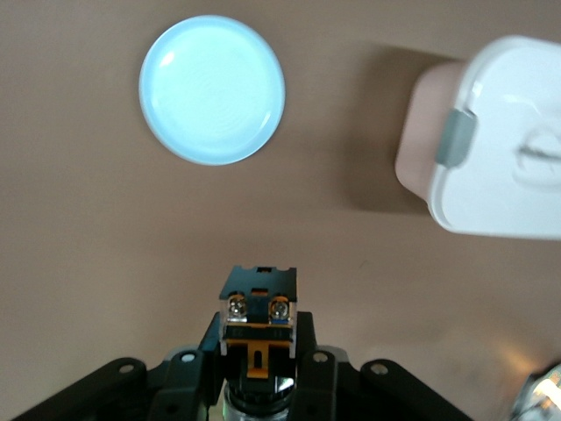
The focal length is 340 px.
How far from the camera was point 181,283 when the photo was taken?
55.8cm

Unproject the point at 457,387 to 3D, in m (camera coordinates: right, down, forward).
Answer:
(0.428, 0.426, 0.830)

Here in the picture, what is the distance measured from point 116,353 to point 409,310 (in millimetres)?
560

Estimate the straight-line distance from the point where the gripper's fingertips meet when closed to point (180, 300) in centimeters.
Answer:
44.3

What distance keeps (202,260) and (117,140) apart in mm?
219

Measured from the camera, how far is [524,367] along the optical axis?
86.5 centimetres

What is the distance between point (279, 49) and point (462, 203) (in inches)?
12.51

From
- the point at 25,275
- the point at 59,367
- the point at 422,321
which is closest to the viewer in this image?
the point at 25,275

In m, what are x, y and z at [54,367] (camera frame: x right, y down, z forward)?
(-0.381, 0.256, 0.561)

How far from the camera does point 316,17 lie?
461 mm

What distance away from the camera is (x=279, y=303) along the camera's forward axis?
4.74 inches

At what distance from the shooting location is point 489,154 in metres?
0.416

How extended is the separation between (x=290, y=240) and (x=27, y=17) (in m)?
0.450

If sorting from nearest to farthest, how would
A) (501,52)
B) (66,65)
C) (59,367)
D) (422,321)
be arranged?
1. (501,52)
2. (66,65)
3. (59,367)
4. (422,321)

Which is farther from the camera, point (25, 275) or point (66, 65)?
point (25, 275)

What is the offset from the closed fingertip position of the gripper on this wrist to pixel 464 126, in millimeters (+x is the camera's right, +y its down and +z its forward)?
(220, -164, 227)

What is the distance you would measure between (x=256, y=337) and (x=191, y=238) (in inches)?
17.16

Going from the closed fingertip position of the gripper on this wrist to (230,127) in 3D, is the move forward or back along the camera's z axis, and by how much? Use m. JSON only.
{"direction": "forward", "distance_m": 0.317}

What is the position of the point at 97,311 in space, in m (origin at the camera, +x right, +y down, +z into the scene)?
(-0.298, 0.157, 0.542)

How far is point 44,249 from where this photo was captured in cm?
48.8

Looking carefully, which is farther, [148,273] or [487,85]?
[148,273]

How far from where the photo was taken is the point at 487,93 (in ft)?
1.265

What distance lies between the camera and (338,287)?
2.074 ft

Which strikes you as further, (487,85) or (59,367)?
(59,367)

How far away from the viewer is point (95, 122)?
0.445 metres

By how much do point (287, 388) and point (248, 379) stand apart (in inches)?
0.67

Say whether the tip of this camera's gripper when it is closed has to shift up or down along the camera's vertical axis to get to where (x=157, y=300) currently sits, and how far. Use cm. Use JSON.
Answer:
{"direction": "down", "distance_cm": 8.0}
